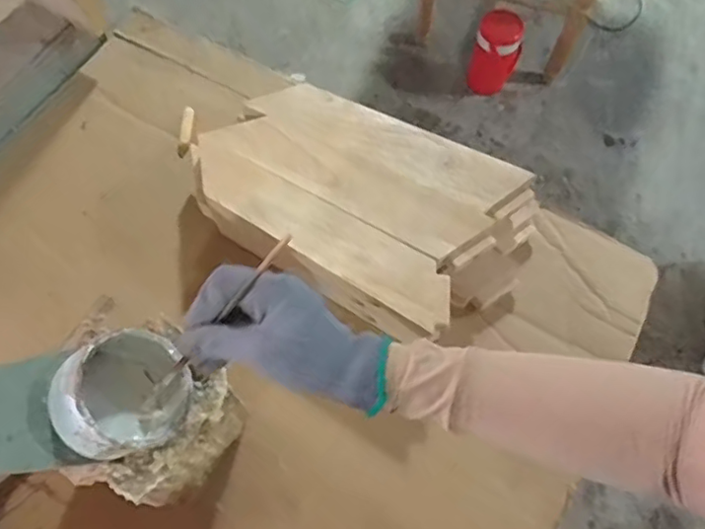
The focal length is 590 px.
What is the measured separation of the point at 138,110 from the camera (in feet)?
2.375

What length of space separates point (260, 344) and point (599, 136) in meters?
1.483

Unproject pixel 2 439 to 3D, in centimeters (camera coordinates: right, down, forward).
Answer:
(-22.3, 11.1, 37.7)

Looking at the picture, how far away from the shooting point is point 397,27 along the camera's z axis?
174.7cm

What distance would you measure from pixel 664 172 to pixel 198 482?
1496 millimetres

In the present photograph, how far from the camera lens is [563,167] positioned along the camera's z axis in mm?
1561

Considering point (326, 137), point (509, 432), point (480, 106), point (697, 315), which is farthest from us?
point (480, 106)

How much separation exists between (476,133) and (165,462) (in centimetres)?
134.0

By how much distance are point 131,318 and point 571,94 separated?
4.696 ft

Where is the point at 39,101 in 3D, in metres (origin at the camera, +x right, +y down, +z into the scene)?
(-0.382, -0.200, 0.724)

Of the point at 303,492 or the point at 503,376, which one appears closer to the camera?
the point at 503,376

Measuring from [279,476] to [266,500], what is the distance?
0.97 inches

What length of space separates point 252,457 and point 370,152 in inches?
12.65

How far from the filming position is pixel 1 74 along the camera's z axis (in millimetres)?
698

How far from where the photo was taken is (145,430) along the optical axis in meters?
0.439

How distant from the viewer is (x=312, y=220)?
567 millimetres

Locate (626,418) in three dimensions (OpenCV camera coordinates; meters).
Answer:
(0.156, 0.088, 0.335)

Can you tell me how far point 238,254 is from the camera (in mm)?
656

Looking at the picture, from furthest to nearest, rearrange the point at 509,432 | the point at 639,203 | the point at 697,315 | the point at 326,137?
the point at 639,203 > the point at 697,315 > the point at 326,137 > the point at 509,432

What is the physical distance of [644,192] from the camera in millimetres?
1533

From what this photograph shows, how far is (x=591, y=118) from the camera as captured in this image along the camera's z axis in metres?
1.623

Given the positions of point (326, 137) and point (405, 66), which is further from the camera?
point (405, 66)

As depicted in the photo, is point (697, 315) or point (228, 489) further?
point (697, 315)
